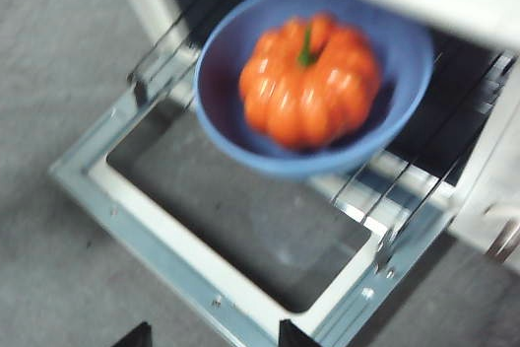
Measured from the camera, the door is 33.6 cm away.
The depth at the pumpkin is 25.1 cm.
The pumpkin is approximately 8.0 cm in width.
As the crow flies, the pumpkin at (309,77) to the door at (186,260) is 15.7 cm.
